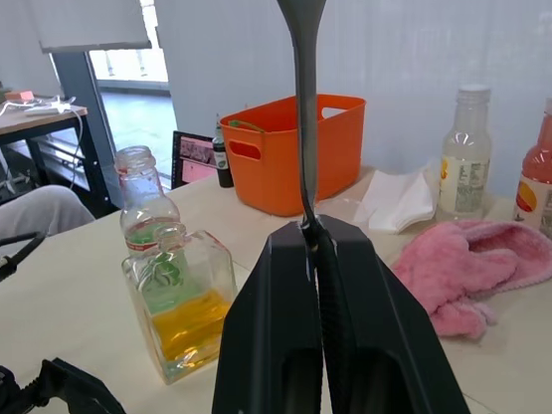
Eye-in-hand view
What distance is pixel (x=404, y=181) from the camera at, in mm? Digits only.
665
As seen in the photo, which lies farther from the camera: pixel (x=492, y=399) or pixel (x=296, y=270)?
pixel (x=492, y=399)
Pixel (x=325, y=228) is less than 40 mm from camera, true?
No.
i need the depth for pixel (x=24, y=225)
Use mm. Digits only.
1002
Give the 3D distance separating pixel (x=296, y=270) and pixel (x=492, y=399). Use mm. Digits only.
341
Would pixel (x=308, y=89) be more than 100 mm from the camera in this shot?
No.
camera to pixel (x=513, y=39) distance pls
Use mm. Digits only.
646
